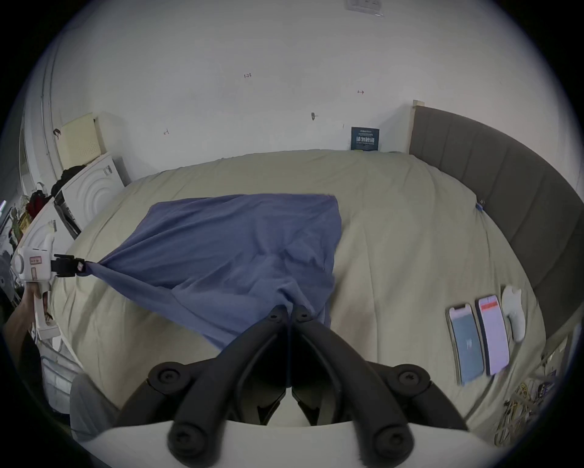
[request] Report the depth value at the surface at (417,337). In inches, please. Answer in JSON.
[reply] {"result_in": 7.1}
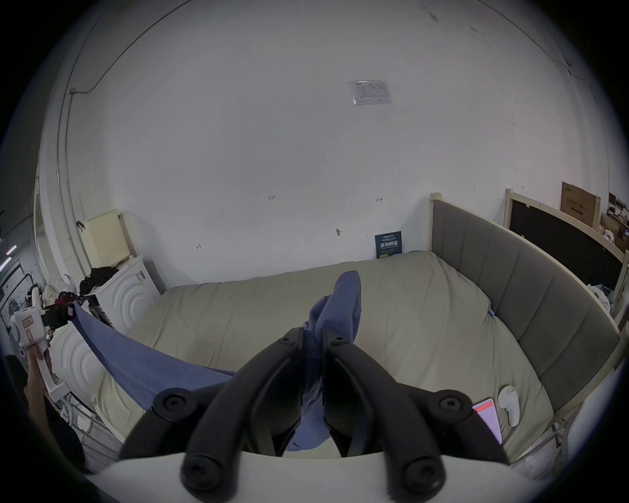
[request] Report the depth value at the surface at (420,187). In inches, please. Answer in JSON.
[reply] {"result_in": 37.7}
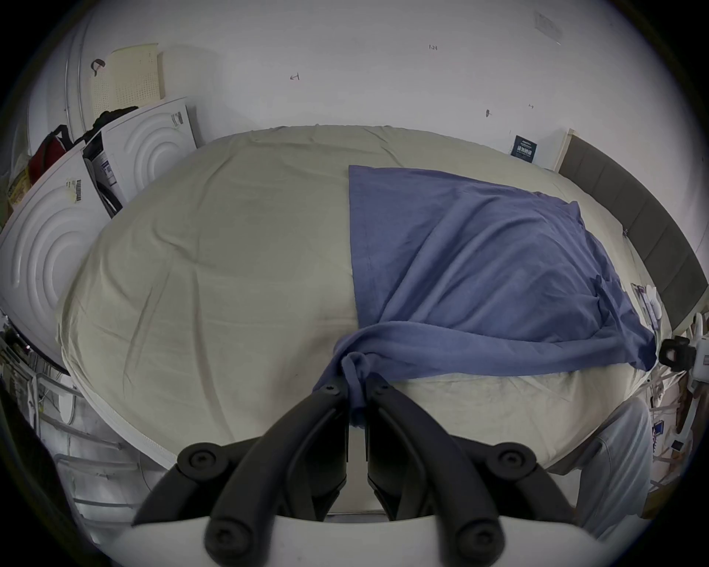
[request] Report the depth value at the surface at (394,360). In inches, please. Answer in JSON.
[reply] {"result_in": 5.8}
